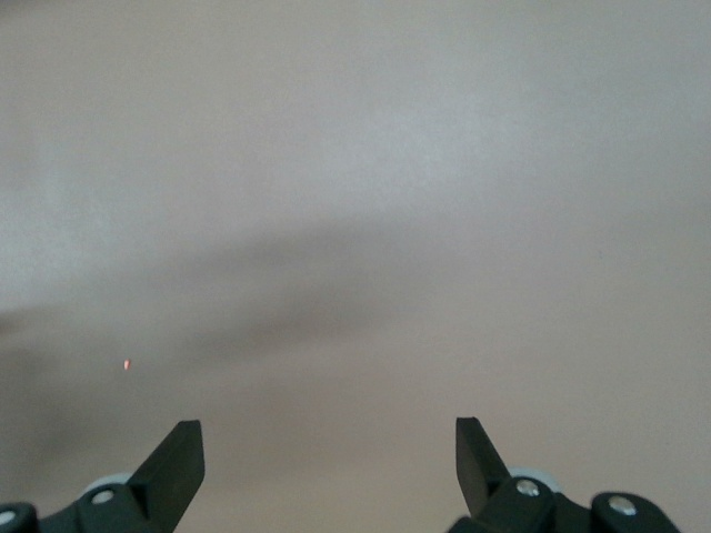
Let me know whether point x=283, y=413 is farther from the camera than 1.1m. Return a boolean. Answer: False
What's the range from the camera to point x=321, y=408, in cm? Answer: 59.5cm
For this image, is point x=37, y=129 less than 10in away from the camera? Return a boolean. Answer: False
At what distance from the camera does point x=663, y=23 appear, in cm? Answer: 51.0cm
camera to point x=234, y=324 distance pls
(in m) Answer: 0.575m
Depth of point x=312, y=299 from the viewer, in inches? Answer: 22.4in
